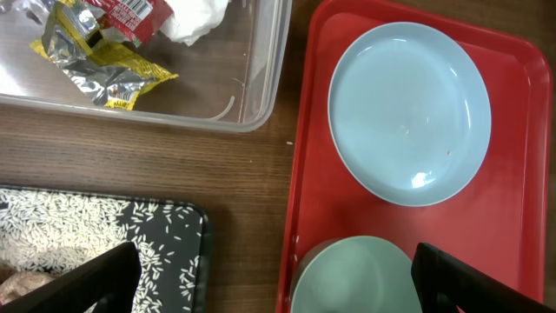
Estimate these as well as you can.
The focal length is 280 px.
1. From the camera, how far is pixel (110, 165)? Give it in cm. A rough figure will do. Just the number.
24
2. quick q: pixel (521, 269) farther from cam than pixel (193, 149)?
yes
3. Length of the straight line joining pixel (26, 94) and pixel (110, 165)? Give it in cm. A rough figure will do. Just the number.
9
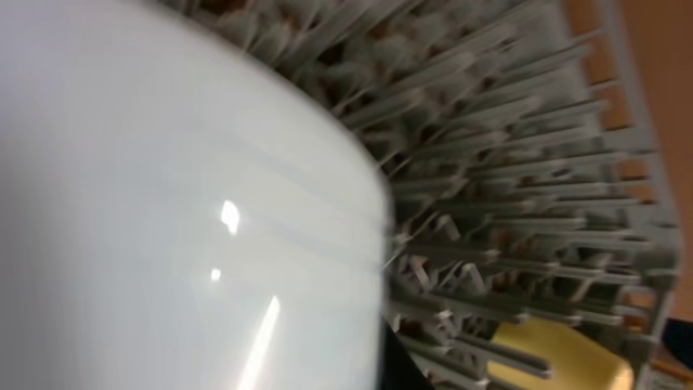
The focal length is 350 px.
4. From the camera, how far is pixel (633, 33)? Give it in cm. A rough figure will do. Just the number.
32
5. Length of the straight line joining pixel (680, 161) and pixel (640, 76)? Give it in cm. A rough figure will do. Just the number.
10
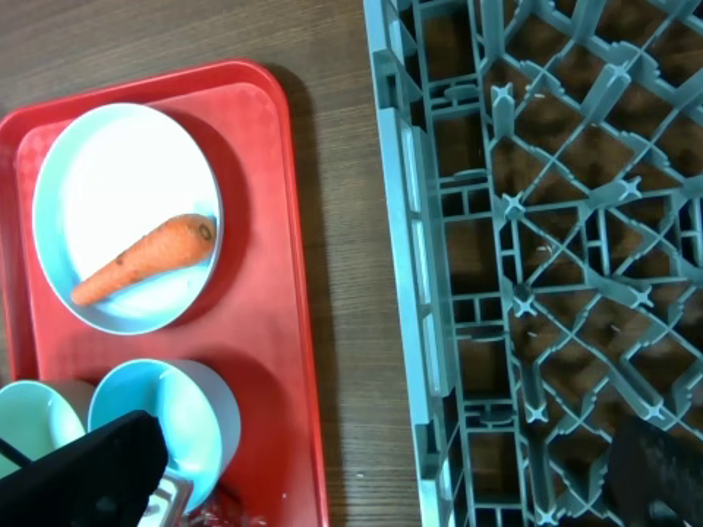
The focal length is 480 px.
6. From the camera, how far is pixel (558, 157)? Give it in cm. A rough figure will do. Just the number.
29
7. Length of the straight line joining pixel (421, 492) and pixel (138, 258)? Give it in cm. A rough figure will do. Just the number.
27
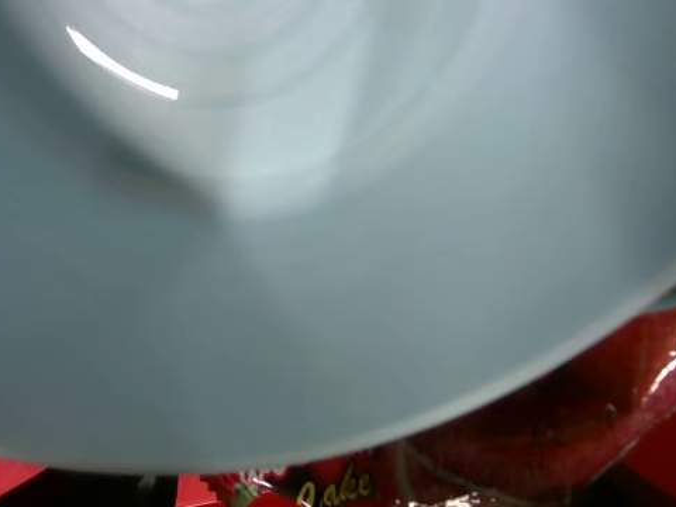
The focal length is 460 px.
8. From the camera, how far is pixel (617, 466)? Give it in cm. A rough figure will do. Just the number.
6
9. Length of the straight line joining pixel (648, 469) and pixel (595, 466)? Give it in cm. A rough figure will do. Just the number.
4
